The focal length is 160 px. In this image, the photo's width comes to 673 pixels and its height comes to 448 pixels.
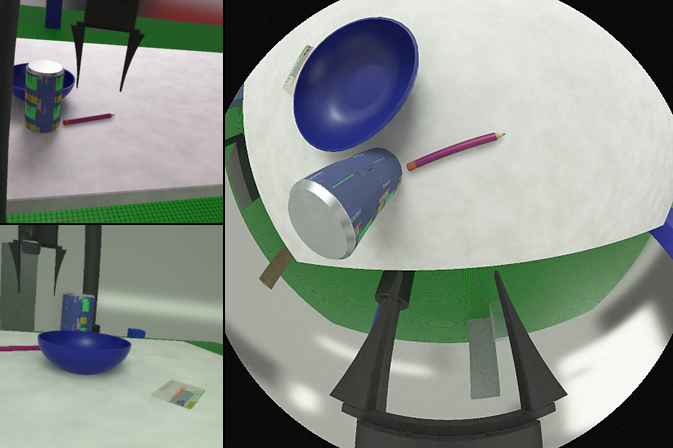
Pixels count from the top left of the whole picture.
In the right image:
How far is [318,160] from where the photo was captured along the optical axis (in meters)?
0.160

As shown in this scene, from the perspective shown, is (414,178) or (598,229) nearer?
(414,178)

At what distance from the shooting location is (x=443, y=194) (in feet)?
0.639

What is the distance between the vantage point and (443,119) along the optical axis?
143mm

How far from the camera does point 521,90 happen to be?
11.6cm

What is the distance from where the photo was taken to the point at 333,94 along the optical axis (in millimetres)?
105

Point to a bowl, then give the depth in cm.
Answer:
(359, 91), 11.2 cm

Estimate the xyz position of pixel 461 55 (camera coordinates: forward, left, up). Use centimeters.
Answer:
(9.6, -1.3, 18.3)

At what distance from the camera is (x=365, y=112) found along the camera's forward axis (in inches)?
5.05

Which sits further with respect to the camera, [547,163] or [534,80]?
[547,163]

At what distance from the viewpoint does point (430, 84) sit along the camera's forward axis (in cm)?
11.8

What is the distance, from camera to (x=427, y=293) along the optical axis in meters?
1.720

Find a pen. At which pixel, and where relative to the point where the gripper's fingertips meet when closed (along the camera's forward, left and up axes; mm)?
[454, 149], offset (40, -6, 118)

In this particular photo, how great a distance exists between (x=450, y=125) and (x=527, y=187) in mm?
126

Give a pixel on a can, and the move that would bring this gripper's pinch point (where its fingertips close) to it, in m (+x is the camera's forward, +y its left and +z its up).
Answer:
(343, 200), offset (-0.040, 0.060, 0.051)

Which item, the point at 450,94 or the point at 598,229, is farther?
the point at 598,229

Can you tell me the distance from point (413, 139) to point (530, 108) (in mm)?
144

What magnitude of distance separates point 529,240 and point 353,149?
0.299 m

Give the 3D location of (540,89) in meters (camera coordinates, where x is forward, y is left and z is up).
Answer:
(0.111, -0.108, 0.158)

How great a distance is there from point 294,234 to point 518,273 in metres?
1.764
